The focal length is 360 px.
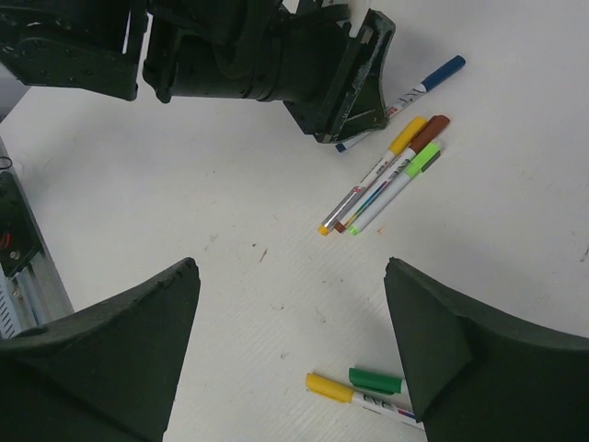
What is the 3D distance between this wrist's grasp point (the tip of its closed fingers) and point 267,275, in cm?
21.0

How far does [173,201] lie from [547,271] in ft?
1.253

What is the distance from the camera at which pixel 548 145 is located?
0.287 m

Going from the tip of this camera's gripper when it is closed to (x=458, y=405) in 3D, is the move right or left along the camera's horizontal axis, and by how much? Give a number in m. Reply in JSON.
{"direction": "right", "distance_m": 0.040}

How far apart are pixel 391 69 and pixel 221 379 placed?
35.3cm

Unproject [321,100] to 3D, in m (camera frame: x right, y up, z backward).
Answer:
(0.019, 0.091, -0.266)

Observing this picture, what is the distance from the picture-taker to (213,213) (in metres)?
0.405

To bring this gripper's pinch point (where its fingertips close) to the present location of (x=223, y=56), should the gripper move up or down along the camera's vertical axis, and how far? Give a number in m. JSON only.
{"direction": "up", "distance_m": 0.114}

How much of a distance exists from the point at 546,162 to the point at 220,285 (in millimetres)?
315

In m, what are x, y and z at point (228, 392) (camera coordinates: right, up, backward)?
(-0.063, -0.160, -0.336)

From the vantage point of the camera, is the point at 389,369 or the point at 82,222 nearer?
the point at 389,369

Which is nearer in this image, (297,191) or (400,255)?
(400,255)

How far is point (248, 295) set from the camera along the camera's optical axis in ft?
1.174

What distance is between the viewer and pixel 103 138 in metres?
0.528

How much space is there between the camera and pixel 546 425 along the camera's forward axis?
6.0 cm

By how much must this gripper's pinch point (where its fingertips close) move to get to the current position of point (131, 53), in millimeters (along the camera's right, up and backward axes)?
(-86, 108, -39)

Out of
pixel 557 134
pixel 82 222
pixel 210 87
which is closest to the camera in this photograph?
pixel 210 87

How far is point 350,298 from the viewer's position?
316 mm

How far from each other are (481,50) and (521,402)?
35.9 cm

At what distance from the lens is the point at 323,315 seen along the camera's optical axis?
1.056 feet

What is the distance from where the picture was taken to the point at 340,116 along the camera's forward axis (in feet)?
0.910

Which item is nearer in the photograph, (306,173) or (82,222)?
(306,173)

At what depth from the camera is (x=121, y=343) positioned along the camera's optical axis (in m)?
0.083

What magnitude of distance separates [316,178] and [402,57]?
152mm

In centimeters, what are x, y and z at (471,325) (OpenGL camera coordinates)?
(4.0, -2.3, -8.0)

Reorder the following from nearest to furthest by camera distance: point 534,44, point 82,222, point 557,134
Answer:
point 557,134
point 534,44
point 82,222

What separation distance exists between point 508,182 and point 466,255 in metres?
0.070
